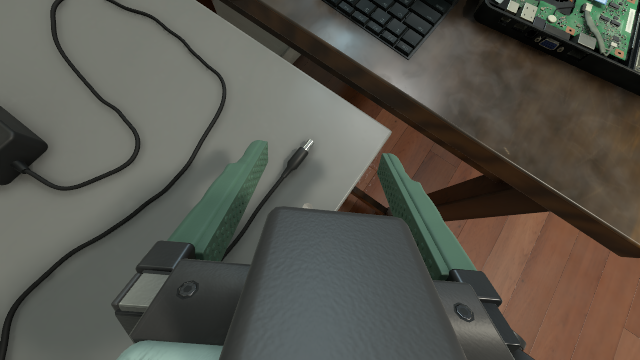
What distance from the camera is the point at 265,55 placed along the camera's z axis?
26.1 centimetres

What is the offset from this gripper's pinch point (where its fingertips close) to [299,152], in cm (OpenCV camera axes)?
(-2.3, -1.0, 5.6)

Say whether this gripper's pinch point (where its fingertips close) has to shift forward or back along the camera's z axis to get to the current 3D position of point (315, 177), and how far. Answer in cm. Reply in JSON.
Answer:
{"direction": "forward", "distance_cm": 6.3}

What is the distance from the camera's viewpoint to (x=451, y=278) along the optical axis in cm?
7.8

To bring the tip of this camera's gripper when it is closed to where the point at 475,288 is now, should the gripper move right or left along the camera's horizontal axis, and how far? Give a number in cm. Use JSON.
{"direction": "right", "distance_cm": 4.7}

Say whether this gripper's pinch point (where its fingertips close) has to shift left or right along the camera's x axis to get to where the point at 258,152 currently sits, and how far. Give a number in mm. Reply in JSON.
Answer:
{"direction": "left", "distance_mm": 42}

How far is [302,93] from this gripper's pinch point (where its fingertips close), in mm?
117

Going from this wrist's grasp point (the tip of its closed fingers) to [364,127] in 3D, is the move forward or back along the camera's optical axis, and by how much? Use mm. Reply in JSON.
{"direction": "forward", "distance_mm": 79}

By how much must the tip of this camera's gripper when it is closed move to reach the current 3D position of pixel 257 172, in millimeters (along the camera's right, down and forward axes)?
(-41, 12, -27)

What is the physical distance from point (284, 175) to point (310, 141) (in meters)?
0.04

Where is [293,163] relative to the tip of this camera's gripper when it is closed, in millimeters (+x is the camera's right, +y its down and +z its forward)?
(-28, 1, 53)

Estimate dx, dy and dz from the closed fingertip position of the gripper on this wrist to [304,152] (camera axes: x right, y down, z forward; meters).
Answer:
(-0.018, -0.010, 0.057)

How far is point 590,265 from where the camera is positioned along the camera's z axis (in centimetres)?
94.9

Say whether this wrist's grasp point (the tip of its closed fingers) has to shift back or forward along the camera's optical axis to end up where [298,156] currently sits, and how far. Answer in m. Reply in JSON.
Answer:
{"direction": "forward", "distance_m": 0.055}

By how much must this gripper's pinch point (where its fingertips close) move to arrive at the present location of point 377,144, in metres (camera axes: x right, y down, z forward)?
(0.058, -0.021, 0.075)

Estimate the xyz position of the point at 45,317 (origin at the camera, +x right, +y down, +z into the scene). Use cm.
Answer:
(-22.8, 11.4, 19.1)

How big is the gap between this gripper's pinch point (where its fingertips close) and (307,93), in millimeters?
116

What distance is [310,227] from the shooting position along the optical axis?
4.6 centimetres
